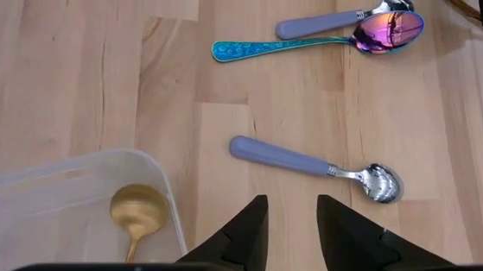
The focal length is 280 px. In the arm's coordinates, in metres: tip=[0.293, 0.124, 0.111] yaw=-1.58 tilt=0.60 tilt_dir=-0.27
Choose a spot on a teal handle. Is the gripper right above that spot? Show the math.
Teal handle: at (231, 51)
Spot straight below the gripper: (255, 212)
Offset right in the picture ~ -0.024 m
Offset up in the picture ~ 0.141 m
Picture right, in the arm's axes = (cos(yaw), sin(yaw)) = (cos(-1.58), sin(-1.58)) = (-0.009, -1.000)
Picture up, in the arm's axes = (-sin(yaw), cos(yaw)) = (1.000, -0.009)
Move = offset right * picture right + offset up * picture up = -0.024 * (-0.009, -1.000) + 0.141 * (1.000, -0.009) = (0.141, 0.023) m
Target = tip + move = (0.293, 0.124) + (0.141, 0.023) = (0.434, 0.147) m
Distance to move = sqrt(0.141**2 + 0.023**2) = 0.143 m
Lined up (within 0.02 m)? 0.143 >= 0.02, so no
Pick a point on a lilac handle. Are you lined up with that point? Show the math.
Lilac handle: at (251, 150)
Spot straight below the gripper: (255, 212)
Offset right in the picture ~ -0.004 m
Offset up in the picture ~ 0.050 m
Picture right, in the arm's axes = (cos(yaw), sin(yaw)) = (cos(-1.58), sin(-1.58)) = (-0.009, -1.000)
Picture up, in the arm's axes = (-sin(yaw), cos(yaw)) = (1.000, -0.009)
Move = offset right * picture right + offset up * picture up = -0.004 * (-0.009, -1.000) + 0.050 * (1.000, -0.009) = (0.050, 0.004) m
Target = tip + move = (0.293, 0.124) + (0.050, 0.004) = (0.343, 0.128) m
Distance to move = sqrt(0.050**2 + 0.004**2) = 0.050 m
Lined up (within 0.02 m)? 0.050 >= 0.02, so no
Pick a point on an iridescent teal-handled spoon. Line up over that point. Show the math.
Iridescent teal-handled spoon: at (390, 29)
Spot straight below the gripper: (255, 212)
Offset right in the picture ~ 0.122 m
Offset up in the picture ~ 0.170 m
Picture right, in the arm's axes = (cos(yaw), sin(yaw)) = (cos(-1.58), sin(-1.58)) = (-0.009, -1.000)
Picture up, in the arm's axes = (-sin(yaw), cos(yaw)) = (1.000, -0.009)
Move = offset right * picture right + offset up * picture up = 0.122 * (-0.009, -1.000) + 0.170 * (1.000, -0.009) = (0.169, -0.124) m
Target = tip + move = (0.293, 0.124) + (0.169, -0.124) = (0.462, 0.000) m
Distance to move = sqrt(0.169**2 + (-0.124)**2) = 0.210 m
Lined up before the move (within 0.02 m)? 0.210 >= 0.02, so no
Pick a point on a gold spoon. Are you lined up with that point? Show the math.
Gold spoon: at (138, 210)
Spot straight below the gripper: (255, 212)
Offset right in the picture ~ -0.085 m
Offset up in the picture ~ 0.000 m
Picture right, in the arm's axes = (cos(yaw), sin(yaw)) = (cos(-1.58), sin(-1.58)) = (-0.009, -1.000)
Picture up, in the arm's axes = (-sin(yaw), cos(yaw)) = (1.000, -0.009)
Move = offset right * picture right + offset up * picture up = -0.085 * (-0.009, -1.000) + 0.000 * (1.000, -0.009) = (0.001, 0.085) m
Target = tip + move = (0.293, 0.124) + (0.001, 0.085) = (0.294, 0.209) m
Distance to move = sqrt(0.001**2 + 0.085**2) = 0.085 m
Lined up (within 0.02 m)? 0.085 >= 0.02, so no
